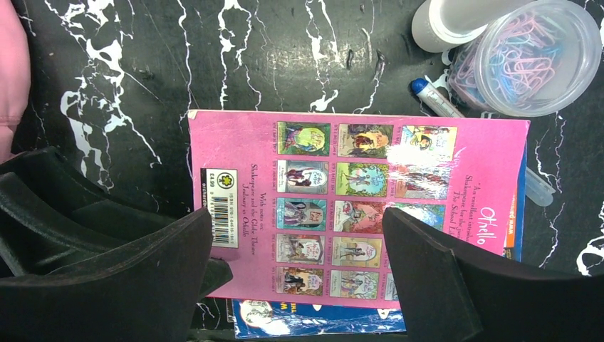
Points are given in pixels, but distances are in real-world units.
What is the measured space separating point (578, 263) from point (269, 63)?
0.941ft

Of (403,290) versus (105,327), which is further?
(403,290)

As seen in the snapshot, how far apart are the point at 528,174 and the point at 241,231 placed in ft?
0.680

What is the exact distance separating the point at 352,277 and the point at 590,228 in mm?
194

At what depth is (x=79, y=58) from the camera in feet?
0.762

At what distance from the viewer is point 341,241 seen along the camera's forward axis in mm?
197

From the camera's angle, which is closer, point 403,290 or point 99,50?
point 403,290

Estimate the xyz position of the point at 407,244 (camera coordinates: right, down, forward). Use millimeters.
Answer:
(39, 27, 116)

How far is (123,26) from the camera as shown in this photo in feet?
0.737

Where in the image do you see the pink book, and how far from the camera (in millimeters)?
(355, 192), 190 millimeters

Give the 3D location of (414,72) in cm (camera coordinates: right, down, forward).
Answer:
(8.0, -7.2, 21.9)

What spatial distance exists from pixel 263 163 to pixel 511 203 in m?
0.154

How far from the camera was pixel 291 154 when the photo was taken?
18.7 cm

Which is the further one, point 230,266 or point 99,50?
point 99,50

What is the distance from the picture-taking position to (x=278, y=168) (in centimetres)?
18.9

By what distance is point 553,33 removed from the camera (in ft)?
0.535

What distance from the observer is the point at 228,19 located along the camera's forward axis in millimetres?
219

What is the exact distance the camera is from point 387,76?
22.0 cm
